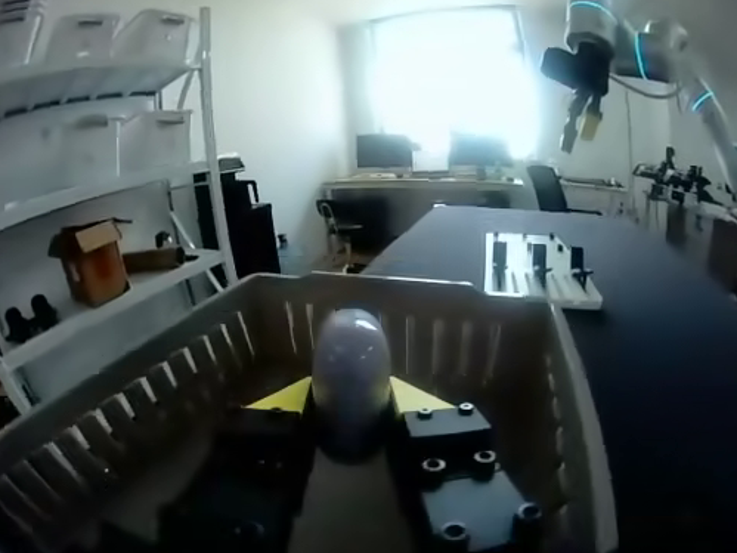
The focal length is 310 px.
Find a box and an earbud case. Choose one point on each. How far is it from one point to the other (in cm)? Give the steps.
Box: at (508, 333), depth ≈ 18.5 cm
Earbud case: at (350, 364), depth ≈ 9.1 cm
Difference in the image plane ≈ 10.7 cm
Depth difference = 18.5 - 9.1 = 9.4 cm
Distance = √(difference in the image plane² + depth difference²) = √(10.7² + 9.4²) = 14.2 cm
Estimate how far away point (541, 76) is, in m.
2.176
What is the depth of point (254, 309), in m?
0.259
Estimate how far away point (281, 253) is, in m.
1.951
